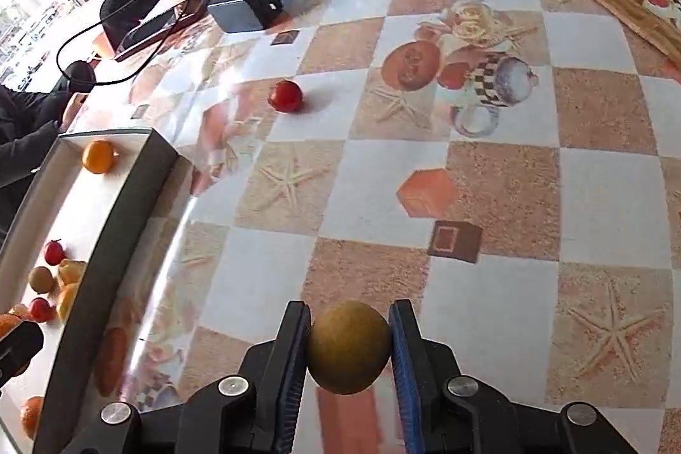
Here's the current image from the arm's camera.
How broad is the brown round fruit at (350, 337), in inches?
About 0.9 inches.
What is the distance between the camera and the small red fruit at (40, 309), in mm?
256 millimetres or so.
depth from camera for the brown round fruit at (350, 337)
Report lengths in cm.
About 10.3 centimetres from the camera.
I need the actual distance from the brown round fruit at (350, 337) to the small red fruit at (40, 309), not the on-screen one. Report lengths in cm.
roughly 31.5 centimetres
